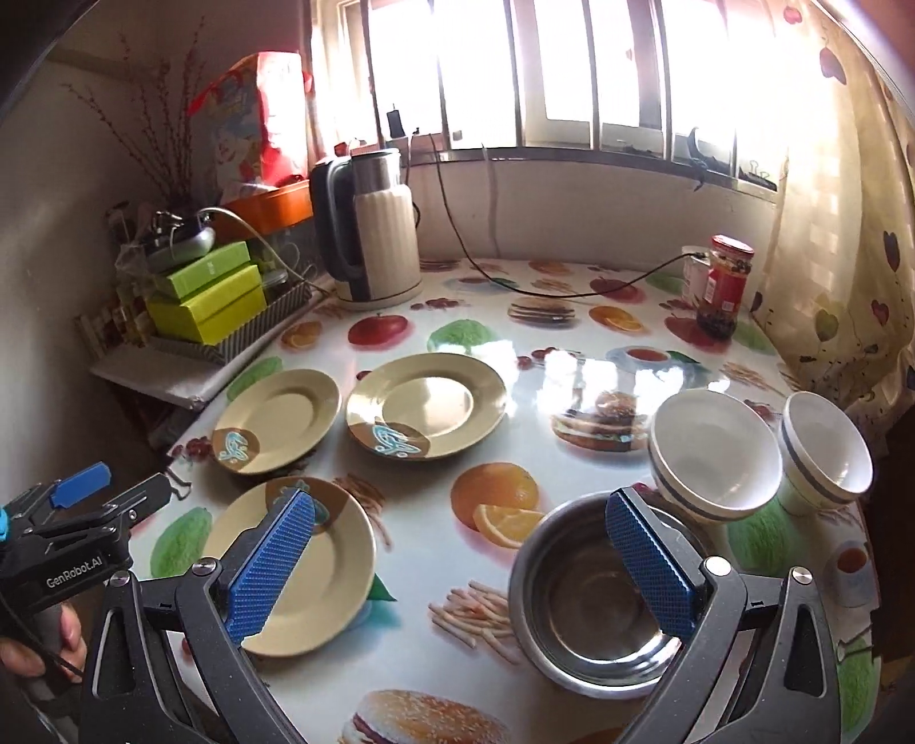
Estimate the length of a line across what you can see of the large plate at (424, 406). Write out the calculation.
Actual span ~ 14.5 cm
Opposite edges: (347, 406), (505, 406)
Apparent span = 505 - 347 = 158 px
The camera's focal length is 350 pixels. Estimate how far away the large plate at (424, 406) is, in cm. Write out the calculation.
Depth = focal length * actual span / apparent span = 350 * 14.5 / 158 = 32.1 cm
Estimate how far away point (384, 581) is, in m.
0.205
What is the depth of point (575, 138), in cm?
53.7
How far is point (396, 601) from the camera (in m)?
0.194
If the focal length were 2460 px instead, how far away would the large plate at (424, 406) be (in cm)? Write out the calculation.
Depth = focal length * actual span / apparent span = 2460 * 14.5 / 158 = 225.8 cm
